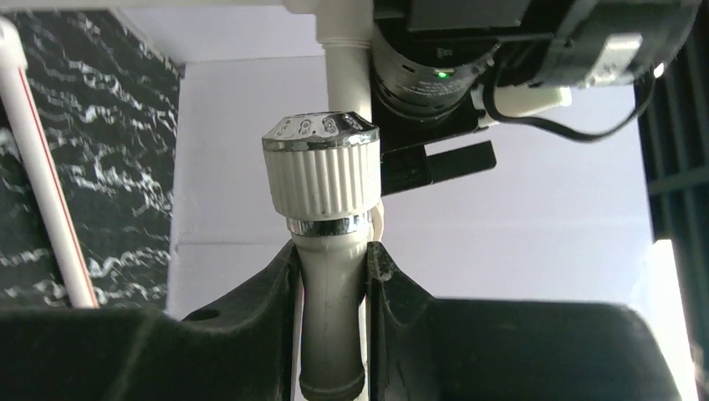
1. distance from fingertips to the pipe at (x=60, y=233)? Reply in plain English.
The separation between the fingertips and the pipe at (x=60, y=233) measures 44.2 cm.
